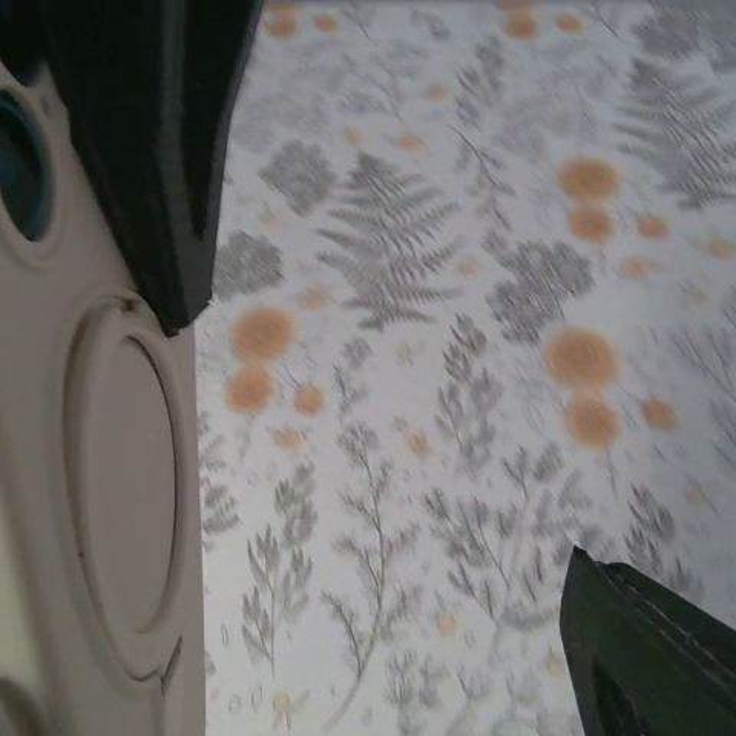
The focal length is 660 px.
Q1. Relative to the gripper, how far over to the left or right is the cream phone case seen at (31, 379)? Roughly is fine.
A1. 0.03 metres to the left

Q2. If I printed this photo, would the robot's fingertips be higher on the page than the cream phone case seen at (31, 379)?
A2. no

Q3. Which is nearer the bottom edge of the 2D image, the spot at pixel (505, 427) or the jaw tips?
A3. the jaw tips

